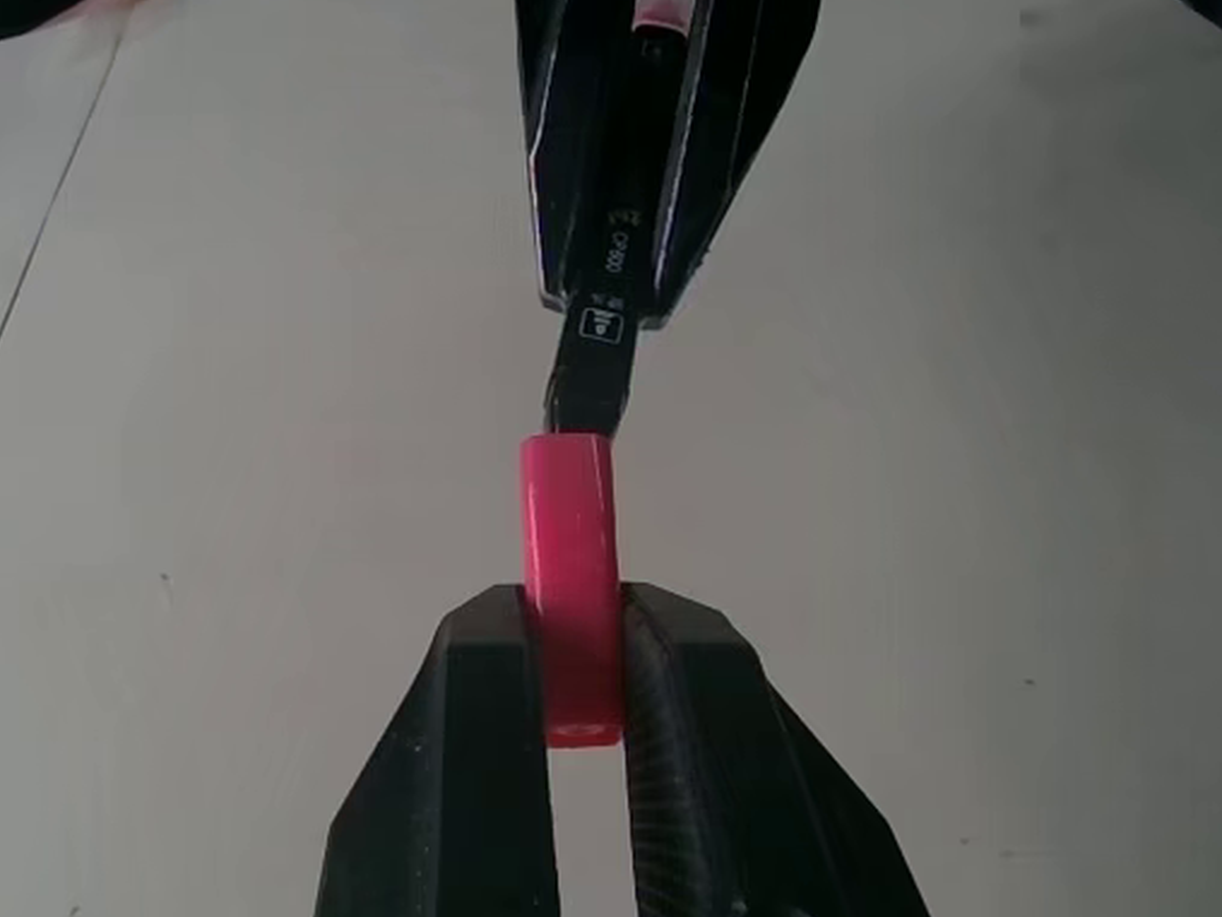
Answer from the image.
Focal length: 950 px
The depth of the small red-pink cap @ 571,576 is 4 in.
